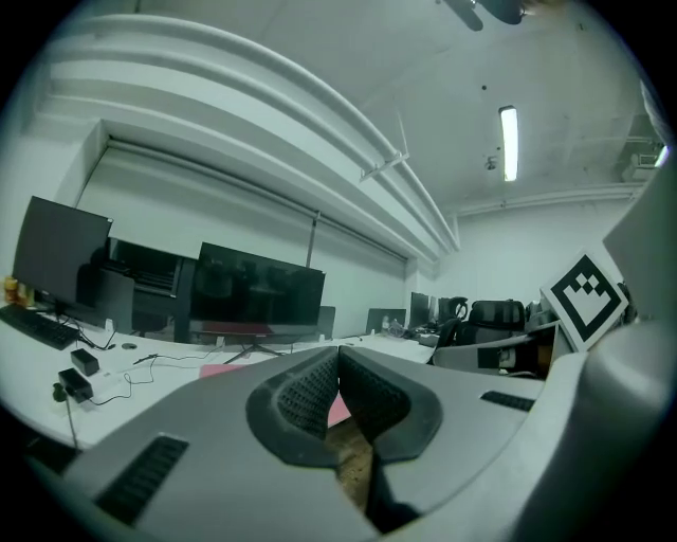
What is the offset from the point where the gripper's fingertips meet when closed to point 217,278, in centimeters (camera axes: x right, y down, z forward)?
(-49.6, -1.2, 45.5)

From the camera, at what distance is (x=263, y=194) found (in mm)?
1109

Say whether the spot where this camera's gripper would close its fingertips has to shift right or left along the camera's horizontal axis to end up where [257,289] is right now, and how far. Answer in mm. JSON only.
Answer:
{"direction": "left", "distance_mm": 369}

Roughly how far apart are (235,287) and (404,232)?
2.079 meters

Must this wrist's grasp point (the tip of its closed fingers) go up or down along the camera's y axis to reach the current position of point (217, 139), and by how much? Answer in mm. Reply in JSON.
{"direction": "up", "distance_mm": 861}

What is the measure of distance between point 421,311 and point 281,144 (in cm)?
187.5

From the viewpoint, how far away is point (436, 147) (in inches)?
67.49

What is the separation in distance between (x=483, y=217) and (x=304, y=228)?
350.9 cm

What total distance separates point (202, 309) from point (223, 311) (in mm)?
87

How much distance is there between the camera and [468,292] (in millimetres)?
2546

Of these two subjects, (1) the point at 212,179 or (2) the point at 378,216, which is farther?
(2) the point at 378,216

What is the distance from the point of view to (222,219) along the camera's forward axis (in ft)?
3.053

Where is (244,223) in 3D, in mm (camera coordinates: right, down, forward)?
(-662, -320, 1034)

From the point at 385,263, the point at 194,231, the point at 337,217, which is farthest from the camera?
the point at 385,263

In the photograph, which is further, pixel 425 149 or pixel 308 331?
pixel 425 149

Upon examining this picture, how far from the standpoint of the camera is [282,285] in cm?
76.2

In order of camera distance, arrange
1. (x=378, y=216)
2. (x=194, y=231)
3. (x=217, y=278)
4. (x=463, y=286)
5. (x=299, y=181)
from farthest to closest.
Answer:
1. (x=463, y=286)
2. (x=378, y=216)
3. (x=299, y=181)
4. (x=194, y=231)
5. (x=217, y=278)

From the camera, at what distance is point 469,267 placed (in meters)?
2.616

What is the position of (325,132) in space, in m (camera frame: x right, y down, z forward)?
(-0.081, -0.863, 0.842)

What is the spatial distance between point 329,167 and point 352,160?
20.0cm

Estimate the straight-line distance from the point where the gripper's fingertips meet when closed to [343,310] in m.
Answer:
1.535

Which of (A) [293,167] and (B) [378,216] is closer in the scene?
(A) [293,167]

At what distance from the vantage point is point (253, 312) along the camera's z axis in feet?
2.170

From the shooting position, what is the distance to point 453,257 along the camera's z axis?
286.7 centimetres

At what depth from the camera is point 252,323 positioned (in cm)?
65.6

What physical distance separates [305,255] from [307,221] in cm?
30.9

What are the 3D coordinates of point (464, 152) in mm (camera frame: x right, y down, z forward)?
(1809, -1656, 1644)
